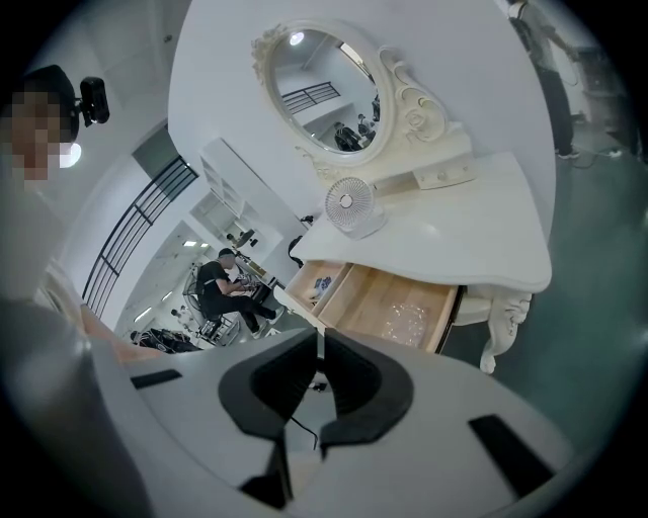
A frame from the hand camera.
Tell me the distance between the camera and the point at <386, 117>. No need to be exact. Reply in plain English.
The camera is 370 millimetres from the point at <386, 117>.
Tell me the distance between the camera and the point at <302, 253>. No need to be exact. Reply in plain English.
The camera is 776 millimetres from the point at <302, 253>.
Tell me the distance between the camera and the point at <277, 253>. No need to be exact. Reply in plain English.
The camera is 1491 millimetres from the point at <277, 253>.
Tell me the distance between the camera and the point at <333, 325>. No need to be exact. Reply in plain English.
The camera is 468 millimetres from the point at <333, 325>.
Tell me the distance between the camera and the point at <186, 178>. No need to be exact. Reply in plain English.
The camera is 2627 millimetres from the point at <186, 178>.
